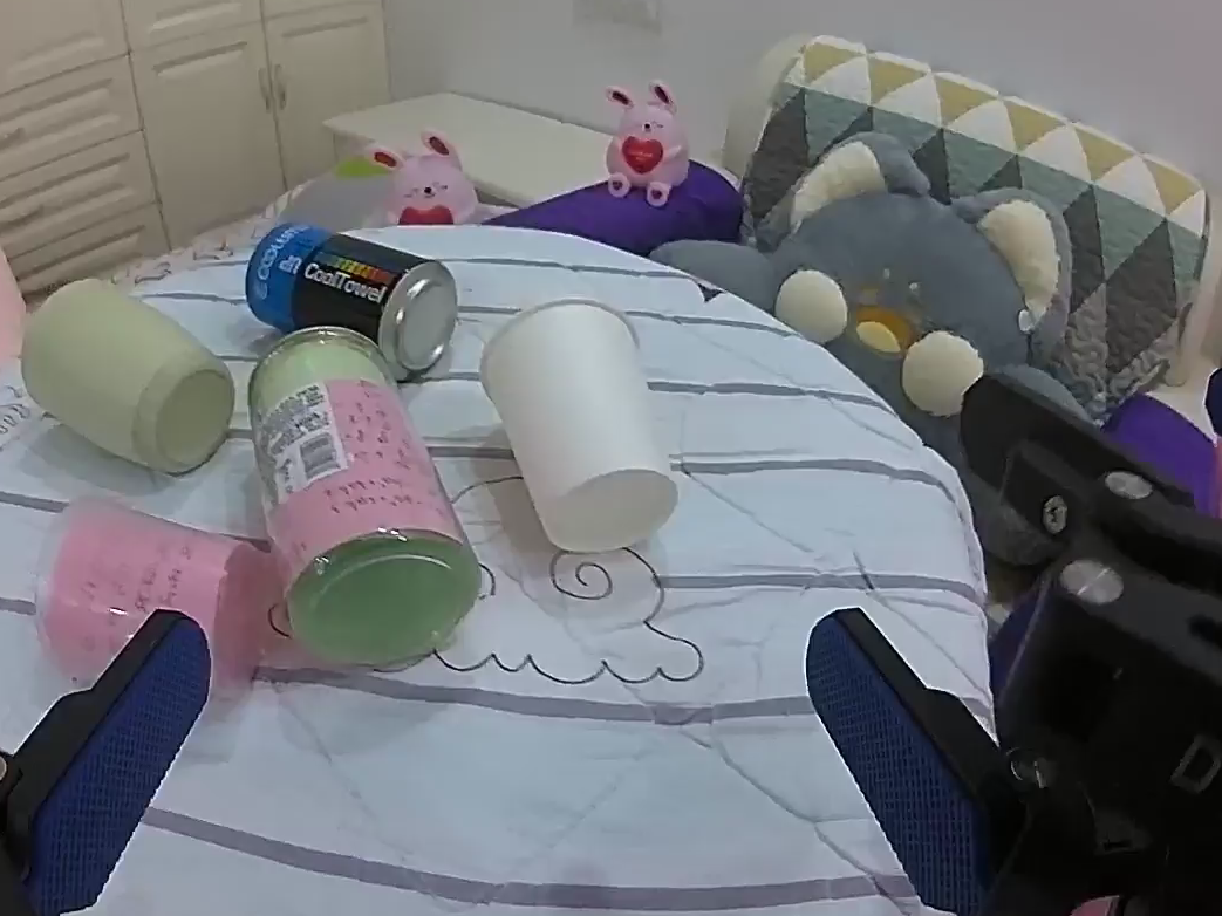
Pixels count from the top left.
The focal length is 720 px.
Suppose the planner flips the frame vertically. Which side, left or right, holds the grey plush toy? right
If someone who confuses left with right were asked to point at the object on the right here, which would they point at, the pale green roll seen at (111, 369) or the grey plush toy? the pale green roll
Would the white paper cup need a longer hook than the grey plush toy to pull it in to the camera? no
For a time-of-flight sensor at the lens, would the white paper cup or the grey plush toy return its echo later? Answer the white paper cup or the grey plush toy. the grey plush toy
If the arm slides the pale green roll to the right in the image, does that move it toward or away from the white paper cup? toward
